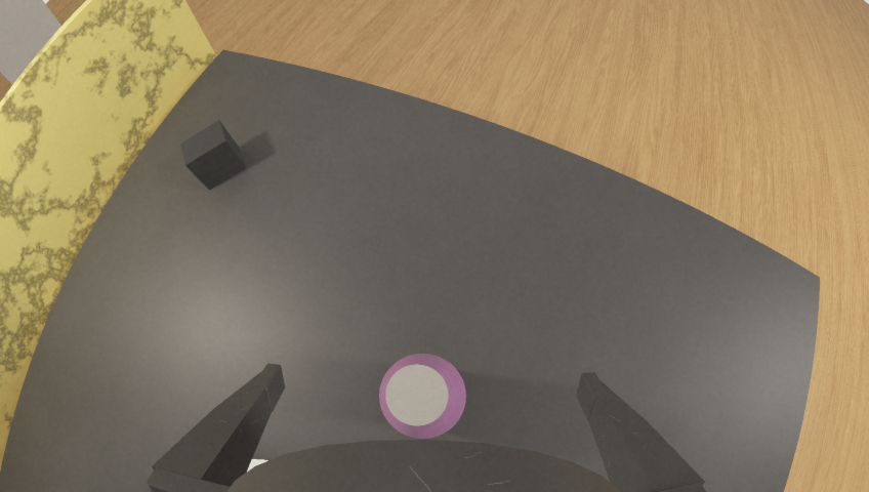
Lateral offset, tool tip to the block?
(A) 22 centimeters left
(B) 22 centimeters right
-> A
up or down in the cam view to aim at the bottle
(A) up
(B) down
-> B
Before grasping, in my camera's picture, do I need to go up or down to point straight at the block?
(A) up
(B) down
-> A
